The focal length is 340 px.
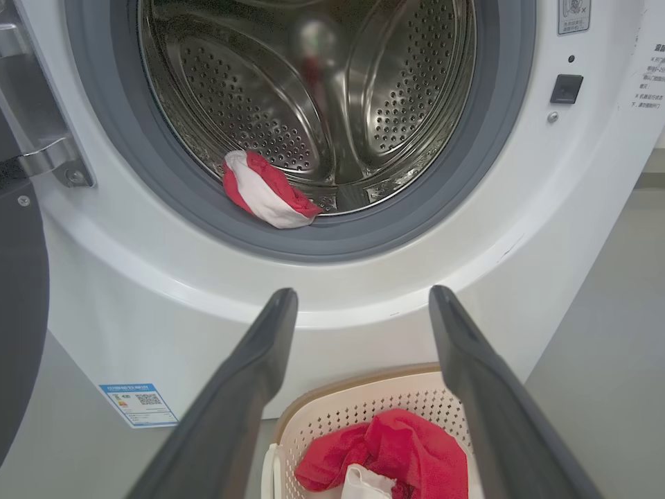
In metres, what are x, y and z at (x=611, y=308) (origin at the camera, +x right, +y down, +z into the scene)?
(0.635, 0.134, 0.689)

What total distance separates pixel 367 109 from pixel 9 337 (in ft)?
1.80

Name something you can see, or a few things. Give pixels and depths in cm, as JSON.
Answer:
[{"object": "steel drum", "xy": [391, 84], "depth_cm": 55.2}]

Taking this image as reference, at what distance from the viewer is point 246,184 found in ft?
1.18

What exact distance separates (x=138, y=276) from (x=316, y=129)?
41.7cm

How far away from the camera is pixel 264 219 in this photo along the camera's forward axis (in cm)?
36.2

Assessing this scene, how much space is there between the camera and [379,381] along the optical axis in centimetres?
42.6

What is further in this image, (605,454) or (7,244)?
(605,454)

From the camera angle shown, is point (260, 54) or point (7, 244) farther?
point (260, 54)

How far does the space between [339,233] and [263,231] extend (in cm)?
7.6

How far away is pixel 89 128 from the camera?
28.1 cm

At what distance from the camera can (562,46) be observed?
24.6 centimetres

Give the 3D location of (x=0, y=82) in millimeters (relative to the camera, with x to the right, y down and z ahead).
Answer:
(-219, -110, 234)

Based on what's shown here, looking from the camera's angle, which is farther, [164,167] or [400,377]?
[400,377]

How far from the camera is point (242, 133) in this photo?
647 mm

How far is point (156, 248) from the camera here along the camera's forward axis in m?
0.34

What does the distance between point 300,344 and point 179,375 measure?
0.541 ft

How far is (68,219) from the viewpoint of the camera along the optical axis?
31.0cm
